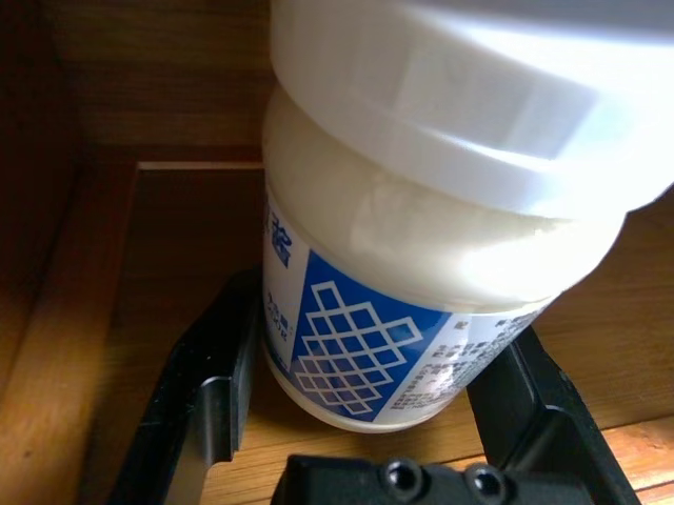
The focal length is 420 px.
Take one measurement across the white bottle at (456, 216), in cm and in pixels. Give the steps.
Actual size ≈ 5.2 cm
Edges: (266, 216), (623, 216)
Apparent size = 623 - 266 = 357 px
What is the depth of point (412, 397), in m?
0.078
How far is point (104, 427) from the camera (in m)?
0.101
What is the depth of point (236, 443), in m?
0.079
